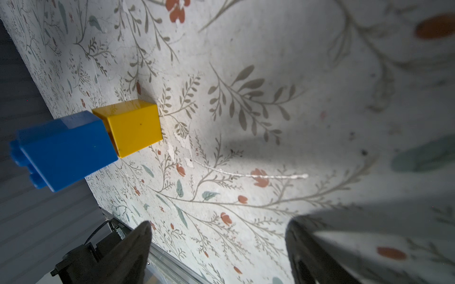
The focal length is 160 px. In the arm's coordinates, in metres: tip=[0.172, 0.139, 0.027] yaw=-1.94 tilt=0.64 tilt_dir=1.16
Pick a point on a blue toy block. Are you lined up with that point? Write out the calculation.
Blue toy block: pixel (64, 149)
Going straight down, the gripper lands at: (242, 202)
Gap right in the picture ≈ -0.088 m
Gap up in the picture ≈ 0.040 m
Picture right, in the arm's axes = (cos(yaw), sin(yaw)) = (cos(-1.94), sin(-1.94)) = (-0.361, -0.933)
Picture up, in the arm's axes = (-sin(yaw), cos(yaw)) = (0.933, -0.361)
Move = gap right · picture right + gap up · picture up = -0.088 · (-0.361, -0.933) + 0.040 · (0.933, -0.361) = (0.069, 0.068) m
Goal = tip + move = (0.172, 0.139) + (0.069, 0.068) = (0.241, 0.207) m
Length of the move = √(0.069² + 0.068²) = 0.097 m
Lined up (within 0.02 m)? 0.097 ≥ 0.02, so no
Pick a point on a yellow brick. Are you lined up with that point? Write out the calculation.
Yellow brick: pixel (130, 118)
Going straight down, the gripper lands at: (242, 202)
Gap right in the picture ≈ -0.088 m
Gap up in the picture ≈ 0.047 m
Picture right, in the arm's axes = (cos(yaw), sin(yaw)) = (cos(-1.94), sin(-1.94)) = (-0.361, -0.933)
Picture up, in the arm's axes = (-sin(yaw), cos(yaw)) = (0.933, -0.361)
Move = gap right · picture right + gap up · picture up = -0.088 · (-0.361, -0.933) + 0.047 · (0.933, -0.361) = (0.076, 0.065) m
Goal = tip + move = (0.172, 0.139) + (0.076, 0.065) = (0.248, 0.204) m
Length of the move = √(0.076² + 0.065²) = 0.100 m
Lined up (within 0.02 m)? 0.100 ≥ 0.02, so no
